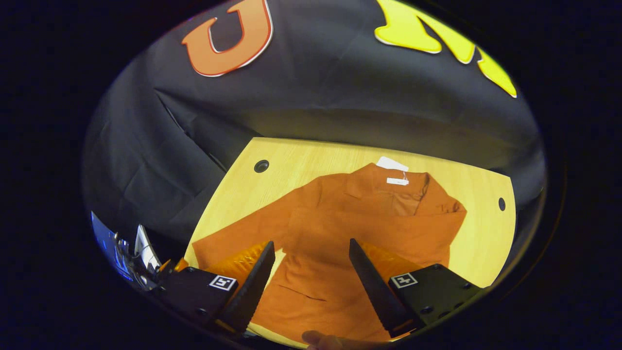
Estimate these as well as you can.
Depth to the yellow wooden table seen at (301, 163), please. (in millimetres)
Answer:
Roughly 491 mm from the viewpoint.
Let me know the depth of the rust-orange jacket seen at (359, 228). (in millimetres)
Answer:
320 mm.
What's the distance to the spot at (431, 161) from the camera position, in millimetres?
Answer:
Roughly 385 mm.
